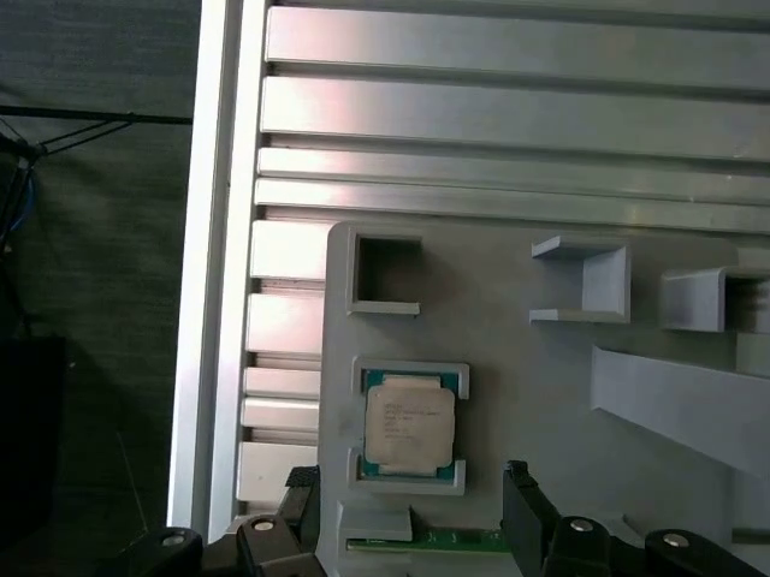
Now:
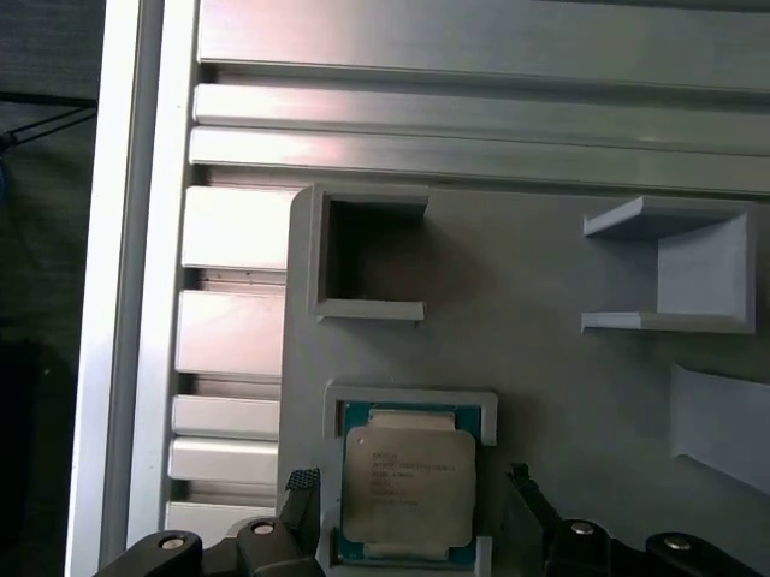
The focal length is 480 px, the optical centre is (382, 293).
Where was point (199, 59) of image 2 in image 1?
[261, 130]
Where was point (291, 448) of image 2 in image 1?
[329, 403]
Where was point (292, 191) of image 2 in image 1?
[327, 224]
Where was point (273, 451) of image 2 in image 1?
[315, 406]
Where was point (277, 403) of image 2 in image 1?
[318, 372]
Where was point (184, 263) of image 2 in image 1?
[251, 275]
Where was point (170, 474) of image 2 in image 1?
[242, 423]
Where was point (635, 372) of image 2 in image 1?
[566, 350]
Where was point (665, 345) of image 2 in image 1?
[588, 332]
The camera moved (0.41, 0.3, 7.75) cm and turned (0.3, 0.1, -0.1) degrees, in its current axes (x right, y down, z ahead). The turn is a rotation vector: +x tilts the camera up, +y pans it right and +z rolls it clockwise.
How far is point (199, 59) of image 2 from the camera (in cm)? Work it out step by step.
In image 1: (261, 130)
Lens distortion: small
With the camera's turn undone = (261, 130) rotated by (-0.3, -0.1, 0.1) degrees = (261, 133)
Disparity in y = 133 - 59 = 74 px
Pixels from centre = 133 - 293 = -160 px
Depth = (focal length * move down - pixels from centre * move ahead) / disparity = (480 * 0.3 - (-160) * 7.75) / 74 = (144 - (-1240)) / 74 = 1384 / 74 = 18.7 cm
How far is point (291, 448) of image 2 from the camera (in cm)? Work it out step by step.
In image 1: (329, 403)
Lens distortion: small
With the camera's turn undone = (329, 403) rotated by (-0.3, -0.1, 0.1) degrees = (328, 406)
Disparity in y = 406 - 448 = -42 px
Pixels from centre = 406 - 293 = 113 px
Depth = (focal length * move down - pixels from centre * move ahead) / disparity = (480 * 0.3 - 113 * 7.75) / (-42) = (144 - 875.75) / (-42) = -731.75 / (-42) = 17.4 cm
